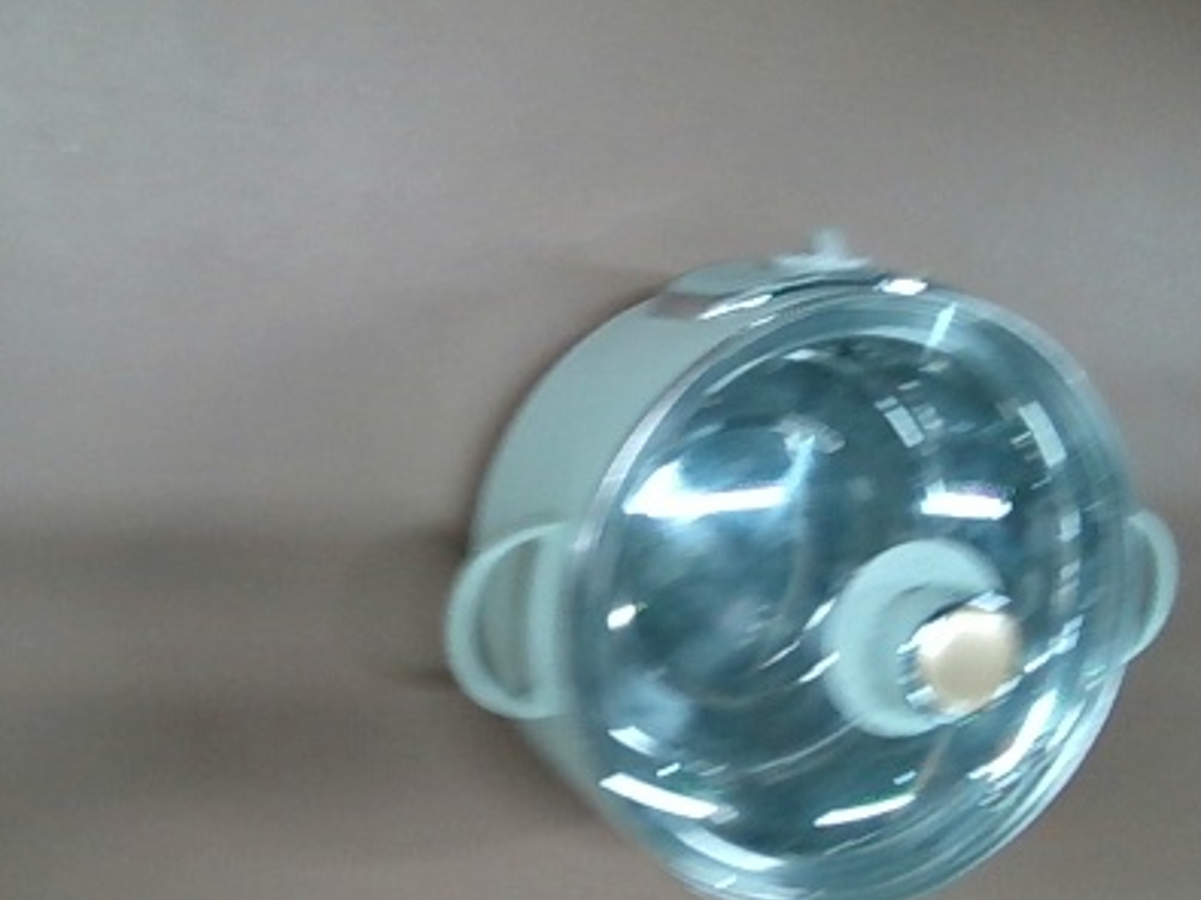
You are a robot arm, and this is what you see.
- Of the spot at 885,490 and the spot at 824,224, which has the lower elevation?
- the spot at 824,224
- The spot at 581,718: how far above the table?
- 128 millimeters
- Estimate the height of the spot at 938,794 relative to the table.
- 112 millimeters
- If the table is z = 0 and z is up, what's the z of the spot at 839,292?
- 118 millimeters
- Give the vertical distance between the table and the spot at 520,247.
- 0 millimeters
